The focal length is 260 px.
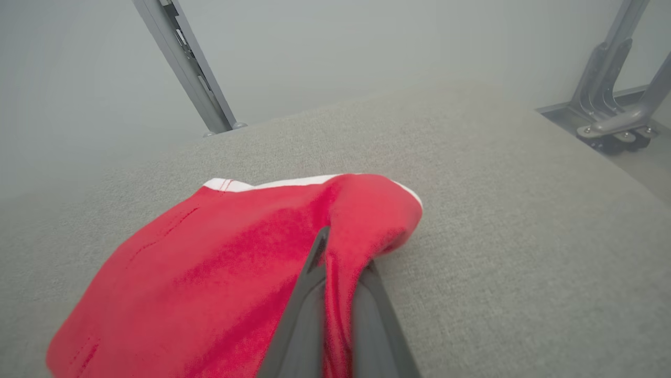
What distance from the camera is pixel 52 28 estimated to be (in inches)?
16.83

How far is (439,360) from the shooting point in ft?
0.410

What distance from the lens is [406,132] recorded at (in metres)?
0.256

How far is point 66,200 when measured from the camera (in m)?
0.274

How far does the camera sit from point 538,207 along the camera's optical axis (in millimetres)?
176

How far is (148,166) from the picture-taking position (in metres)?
0.296

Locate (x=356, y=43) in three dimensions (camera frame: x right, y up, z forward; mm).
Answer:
(44, 345, 536)

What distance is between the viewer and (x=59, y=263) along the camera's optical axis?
0.673 feet

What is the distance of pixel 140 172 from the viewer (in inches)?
11.34

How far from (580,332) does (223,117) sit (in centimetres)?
69.0

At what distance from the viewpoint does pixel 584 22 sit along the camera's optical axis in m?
0.556

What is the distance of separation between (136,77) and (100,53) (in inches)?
2.65

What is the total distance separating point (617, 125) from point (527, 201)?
30.31 inches

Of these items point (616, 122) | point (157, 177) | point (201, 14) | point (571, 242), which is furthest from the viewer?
point (616, 122)

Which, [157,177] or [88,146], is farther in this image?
[88,146]

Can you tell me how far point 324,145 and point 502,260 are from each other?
0.182m

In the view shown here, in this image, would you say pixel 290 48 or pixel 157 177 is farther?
pixel 290 48

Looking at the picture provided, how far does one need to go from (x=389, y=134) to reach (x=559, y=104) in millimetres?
782

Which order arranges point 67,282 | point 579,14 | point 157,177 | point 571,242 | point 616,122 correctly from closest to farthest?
1. point 571,242
2. point 67,282
3. point 157,177
4. point 579,14
5. point 616,122

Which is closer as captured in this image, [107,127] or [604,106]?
[107,127]

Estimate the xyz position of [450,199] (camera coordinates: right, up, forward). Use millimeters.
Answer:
(84, 7, 189)

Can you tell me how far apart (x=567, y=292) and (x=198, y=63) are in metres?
0.661

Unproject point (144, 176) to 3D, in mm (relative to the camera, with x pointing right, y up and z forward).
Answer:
(-209, 36, 281)
